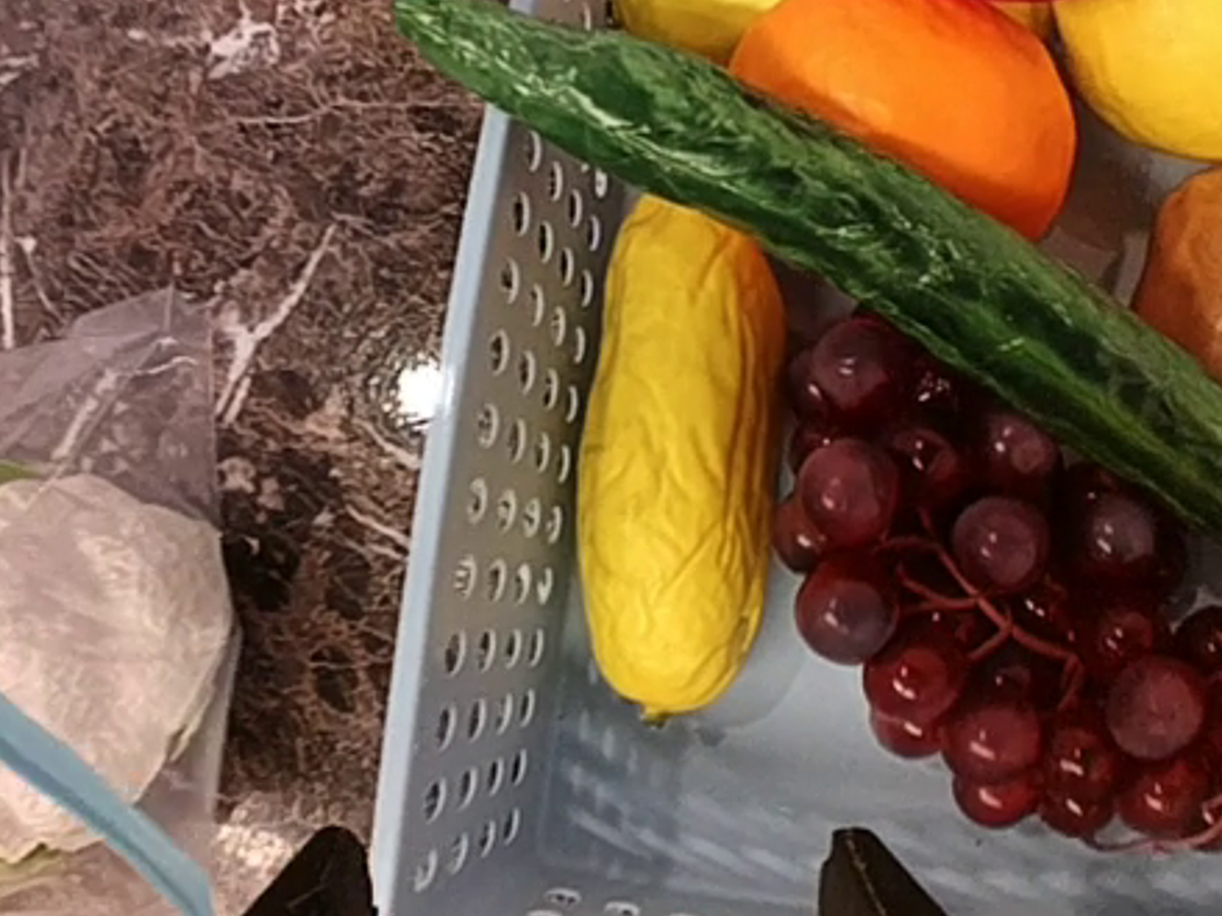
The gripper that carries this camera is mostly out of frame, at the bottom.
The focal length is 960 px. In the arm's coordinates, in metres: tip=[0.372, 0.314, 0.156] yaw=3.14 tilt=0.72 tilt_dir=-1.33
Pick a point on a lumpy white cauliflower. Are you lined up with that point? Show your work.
Lumpy white cauliflower: pixel (82, 594)
Spot straight below the gripper: (716, 739)
Error right in the picture ≈ -0.150 m
Error up in the picture ≈ 0.033 m
Picture right, in the arm's axes = (cos(yaw), sin(yaw)) = (cos(3.14), sin(3.14)) = (-1.000, 0.002)
Picture up, in the arm's axes = (-sin(yaw), cos(yaw)) = (-0.002, -1.000)
Move = error right * picture right + error up * picture up = -0.150 * (-1.000, 0.002) + 0.033 * (-0.002, -1.000) = (0.150, -0.033) m
New position = tip + move = (0.372, 0.314) + (0.150, -0.033) = (0.522, 0.281) m
Distance to move = sqrt(0.150^2 + (-0.033)^2) = 0.154 m
Lined up (within 0.02 m)? 0.154 >= 0.02, so no
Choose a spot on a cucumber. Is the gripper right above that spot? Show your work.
Cucumber: pixel (663, 121)
Spot straight below the gripper: (716, 739)
Error right in the picture ≈ 0.003 m
Error up in the picture ≈ 0.114 m
Picture right, in the arm's axes = (cos(yaw), sin(yaw)) = (cos(3.14), sin(3.14)) = (-1.000, 0.002)
Picture up, in the arm's axes = (-sin(yaw), cos(yaw)) = (-0.002, -1.000)
Move = error right * picture right + error up * picture up = 0.003 * (-1.000, 0.002) + 0.114 * (-0.002, -1.000) = (-0.003, -0.114) m
New position = tip + move = (0.372, 0.314) + (-0.003, -0.114) = (0.369, 0.200) m
Distance to move = sqrt((-0.003)^2 + (-0.114)^2) = 0.114 m
Lined up (within 0.02 m)? 0.114 >= 0.02, so no
